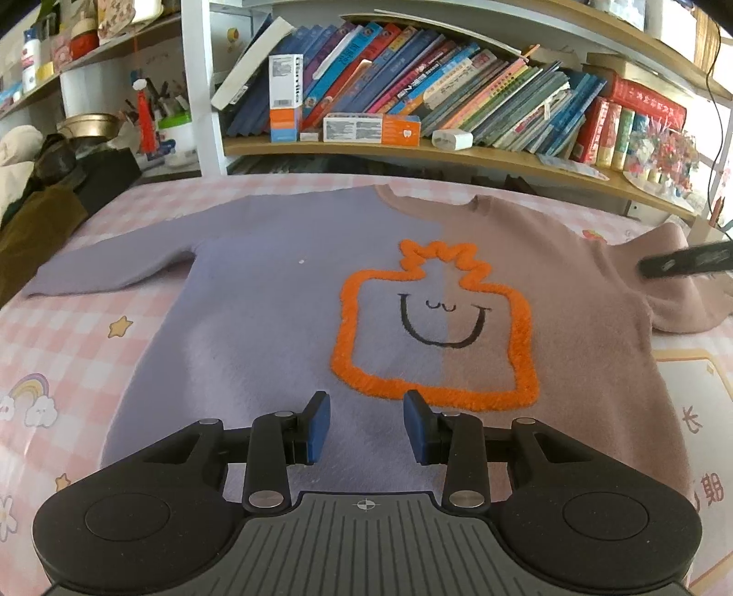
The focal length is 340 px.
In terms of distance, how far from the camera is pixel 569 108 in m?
0.43

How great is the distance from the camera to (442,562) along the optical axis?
0.04 meters

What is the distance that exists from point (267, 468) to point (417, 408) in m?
0.06

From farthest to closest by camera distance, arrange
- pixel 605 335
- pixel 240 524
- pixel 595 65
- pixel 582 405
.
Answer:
pixel 595 65
pixel 605 335
pixel 582 405
pixel 240 524

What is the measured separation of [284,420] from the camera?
0.10 meters

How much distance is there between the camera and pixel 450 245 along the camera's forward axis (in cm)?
31.6

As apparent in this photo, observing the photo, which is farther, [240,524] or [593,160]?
[593,160]

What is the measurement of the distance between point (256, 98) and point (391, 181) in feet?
0.93

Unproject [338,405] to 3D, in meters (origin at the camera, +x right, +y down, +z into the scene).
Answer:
(-0.016, 0.049, 0.186)

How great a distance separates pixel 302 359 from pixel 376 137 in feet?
1.28

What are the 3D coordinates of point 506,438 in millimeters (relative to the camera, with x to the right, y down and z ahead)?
(40, 35, 89)

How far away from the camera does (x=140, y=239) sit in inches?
13.30

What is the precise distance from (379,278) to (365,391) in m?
0.11

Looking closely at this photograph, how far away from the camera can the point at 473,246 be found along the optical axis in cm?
31.5

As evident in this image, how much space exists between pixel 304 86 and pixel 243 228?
0.31 meters

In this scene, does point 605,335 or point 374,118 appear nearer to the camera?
point 605,335

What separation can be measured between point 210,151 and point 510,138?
49.4 centimetres

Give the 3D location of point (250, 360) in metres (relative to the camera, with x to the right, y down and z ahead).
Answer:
(-0.074, 0.028, 0.207)

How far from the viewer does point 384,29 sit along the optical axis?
38.9 centimetres

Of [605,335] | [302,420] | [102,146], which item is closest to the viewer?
[302,420]

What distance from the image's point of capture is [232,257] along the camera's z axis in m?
0.29

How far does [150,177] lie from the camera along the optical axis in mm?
540

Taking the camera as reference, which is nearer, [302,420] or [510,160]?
[302,420]
